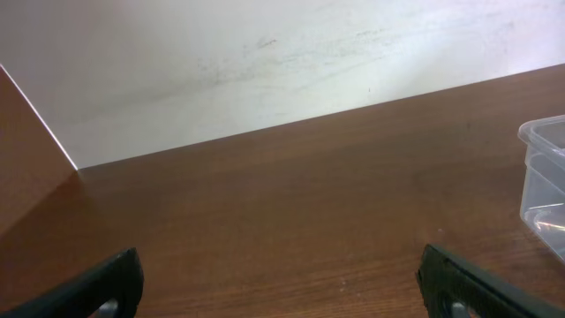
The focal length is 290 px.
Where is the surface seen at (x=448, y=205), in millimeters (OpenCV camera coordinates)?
(190, 52, 328)

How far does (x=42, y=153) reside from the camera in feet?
2.084

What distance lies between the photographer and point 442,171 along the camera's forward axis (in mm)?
381

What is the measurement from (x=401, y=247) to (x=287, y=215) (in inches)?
5.75

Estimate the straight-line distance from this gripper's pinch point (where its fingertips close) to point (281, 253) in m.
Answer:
0.242

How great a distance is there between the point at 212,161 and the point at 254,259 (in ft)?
0.943

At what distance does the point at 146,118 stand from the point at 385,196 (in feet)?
1.769

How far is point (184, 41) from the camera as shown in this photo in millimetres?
564

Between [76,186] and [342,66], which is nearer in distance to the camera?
[342,66]

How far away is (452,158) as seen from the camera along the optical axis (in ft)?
1.312

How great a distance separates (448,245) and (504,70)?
1.625ft

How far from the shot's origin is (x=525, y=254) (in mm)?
257

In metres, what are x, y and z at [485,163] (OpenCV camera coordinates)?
(0.266, 0.005, 0.375)

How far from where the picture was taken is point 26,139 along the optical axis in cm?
60.6

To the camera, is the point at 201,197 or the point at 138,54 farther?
the point at 138,54

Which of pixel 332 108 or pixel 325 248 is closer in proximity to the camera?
pixel 325 248

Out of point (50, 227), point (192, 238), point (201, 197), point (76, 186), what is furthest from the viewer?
point (76, 186)

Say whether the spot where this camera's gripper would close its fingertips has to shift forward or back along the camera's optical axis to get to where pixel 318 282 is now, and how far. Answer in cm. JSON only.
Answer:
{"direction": "forward", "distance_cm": 18.8}

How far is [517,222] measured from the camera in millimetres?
287

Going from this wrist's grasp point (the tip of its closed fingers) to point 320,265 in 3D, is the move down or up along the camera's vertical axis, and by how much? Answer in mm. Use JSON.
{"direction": "down", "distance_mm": 76}

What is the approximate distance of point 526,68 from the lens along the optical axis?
580mm

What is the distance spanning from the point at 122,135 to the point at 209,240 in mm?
438

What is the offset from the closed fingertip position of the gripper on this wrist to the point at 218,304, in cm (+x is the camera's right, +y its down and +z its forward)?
(-6.5, 11.2, 19.3)

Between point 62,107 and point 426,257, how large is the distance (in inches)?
30.79

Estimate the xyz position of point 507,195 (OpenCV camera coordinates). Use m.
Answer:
(0.252, 0.040, 0.319)

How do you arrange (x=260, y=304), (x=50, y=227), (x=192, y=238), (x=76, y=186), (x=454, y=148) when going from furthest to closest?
1. (x=76, y=186)
2. (x=50, y=227)
3. (x=454, y=148)
4. (x=192, y=238)
5. (x=260, y=304)

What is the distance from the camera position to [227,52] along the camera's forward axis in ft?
1.880
